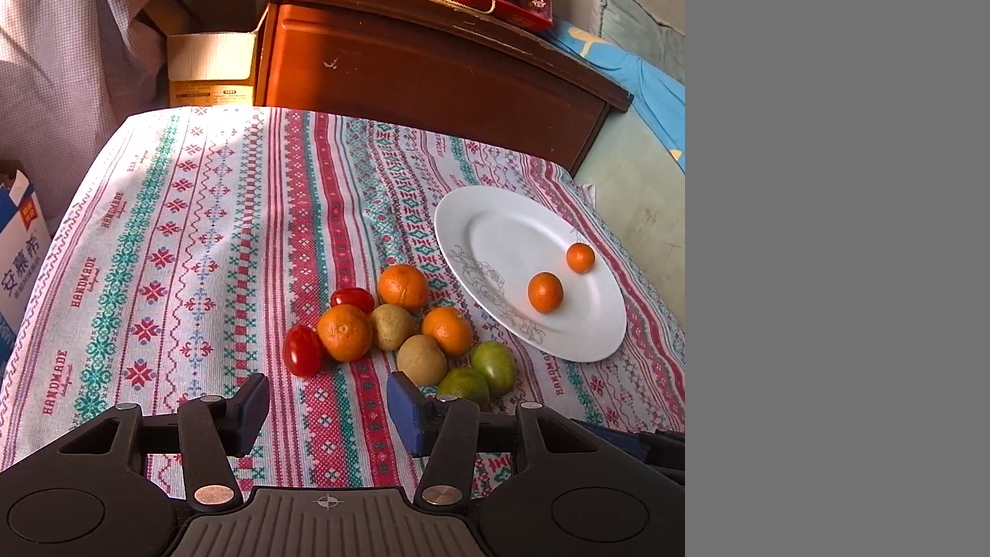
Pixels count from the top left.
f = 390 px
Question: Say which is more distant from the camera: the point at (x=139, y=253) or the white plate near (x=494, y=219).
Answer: white plate near (x=494, y=219)

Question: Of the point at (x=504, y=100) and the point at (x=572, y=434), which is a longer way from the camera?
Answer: point at (x=504, y=100)

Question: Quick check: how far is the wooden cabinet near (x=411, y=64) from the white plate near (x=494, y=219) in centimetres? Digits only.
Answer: 18.8

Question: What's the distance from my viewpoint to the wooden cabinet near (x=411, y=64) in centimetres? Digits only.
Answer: 36.7

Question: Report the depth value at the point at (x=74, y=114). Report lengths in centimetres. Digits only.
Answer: 37.9

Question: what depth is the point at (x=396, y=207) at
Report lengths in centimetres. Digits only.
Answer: 31.8

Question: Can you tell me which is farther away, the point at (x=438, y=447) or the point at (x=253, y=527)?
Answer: point at (x=438, y=447)

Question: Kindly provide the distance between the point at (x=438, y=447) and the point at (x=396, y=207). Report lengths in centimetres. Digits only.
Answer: 26.1

